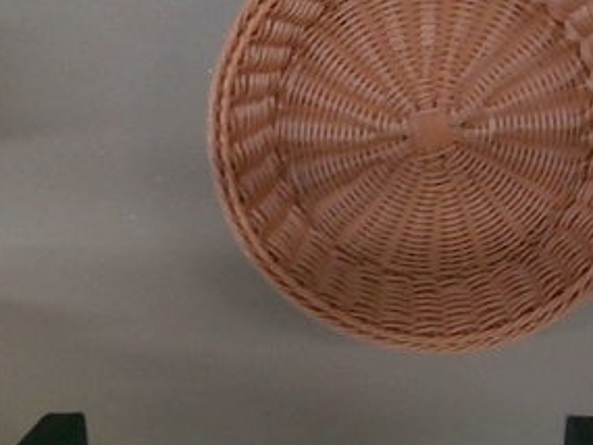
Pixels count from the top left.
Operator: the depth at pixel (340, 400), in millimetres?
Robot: 633mm.
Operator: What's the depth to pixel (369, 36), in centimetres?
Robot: 53.4cm.
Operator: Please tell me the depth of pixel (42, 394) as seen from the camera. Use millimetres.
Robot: 671mm.
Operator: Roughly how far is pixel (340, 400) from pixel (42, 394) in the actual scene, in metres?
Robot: 0.235m.
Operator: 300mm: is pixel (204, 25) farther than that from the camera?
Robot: Yes.
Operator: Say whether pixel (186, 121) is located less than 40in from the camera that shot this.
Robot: Yes.
